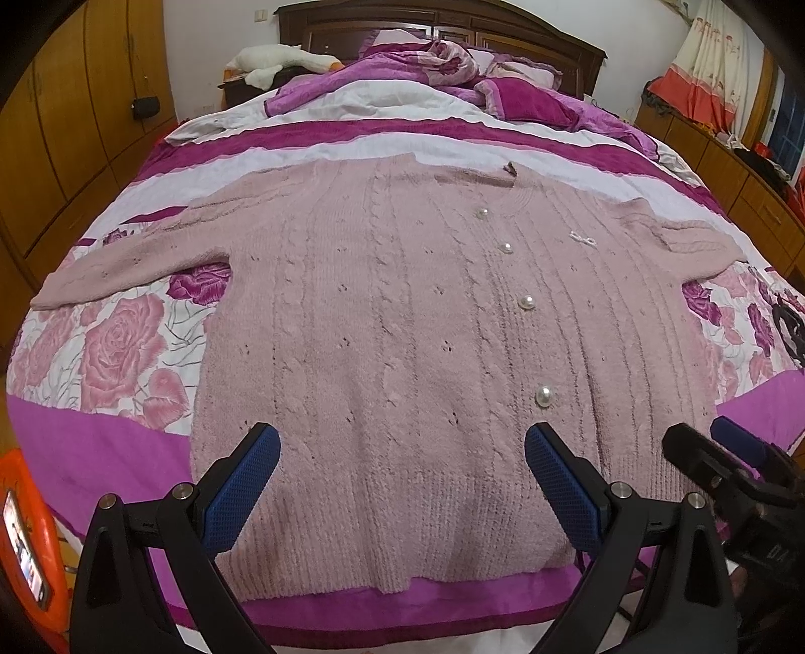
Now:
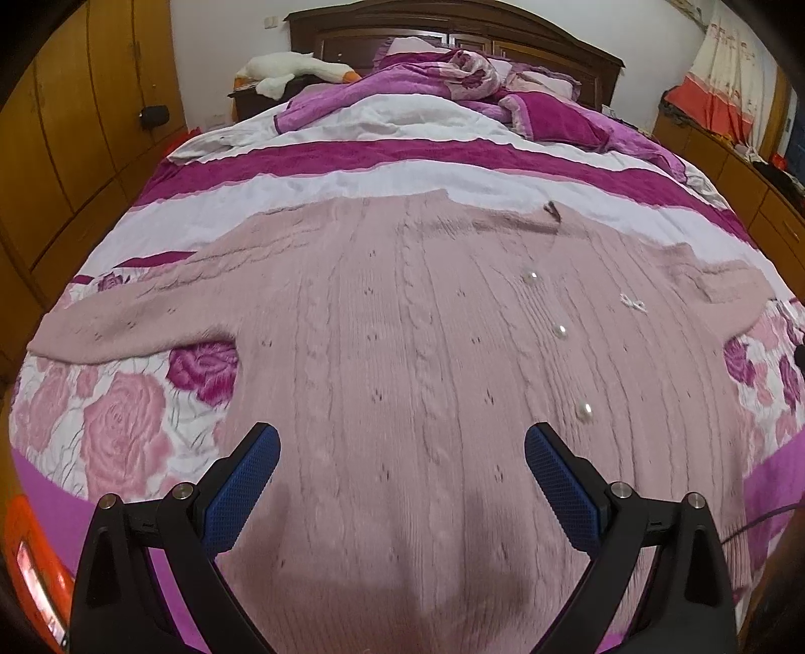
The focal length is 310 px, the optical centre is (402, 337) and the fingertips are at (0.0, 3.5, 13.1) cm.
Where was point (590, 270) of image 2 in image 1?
[542, 213]
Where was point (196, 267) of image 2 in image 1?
[197, 212]
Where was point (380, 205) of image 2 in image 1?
[355, 164]
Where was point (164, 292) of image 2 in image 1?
[168, 232]
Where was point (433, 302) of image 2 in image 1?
[394, 227]
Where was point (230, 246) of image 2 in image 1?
[226, 196]
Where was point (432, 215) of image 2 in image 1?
[399, 170]
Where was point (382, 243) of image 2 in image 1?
[354, 190]
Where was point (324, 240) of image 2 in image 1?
[306, 190]
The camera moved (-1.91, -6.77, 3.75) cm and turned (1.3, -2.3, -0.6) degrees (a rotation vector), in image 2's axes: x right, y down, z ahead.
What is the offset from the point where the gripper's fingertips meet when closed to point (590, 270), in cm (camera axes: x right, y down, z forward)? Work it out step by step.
In image 1: (542, 213)
Lens distortion: too large to triangulate
Depth: about 27.8 cm
Right of the camera: about 19.8 cm
Down from the camera: about -7.1 cm
Offset = (right, down, depth) - fingertips = (19.8, -7.1, 27.8) - (0.0, 3.5, 13.1) = (19.8, -10.6, 14.7) cm
If I closed now, would that point be between the fingertips? no
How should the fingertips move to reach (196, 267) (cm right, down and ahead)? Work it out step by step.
In image 1: (197, 212)
Lens distortion: too large to triangulate
Depth: about 24.2 cm
Right of the camera: about -19.6 cm
Down from the camera: about -6.7 cm
Offset = (right, down, depth) - fingertips = (-19.6, -6.7, 24.2) - (0.0, 3.5, 13.1) = (-19.6, -10.2, 11.1) cm
If I closed now, would that point be between the fingertips? no
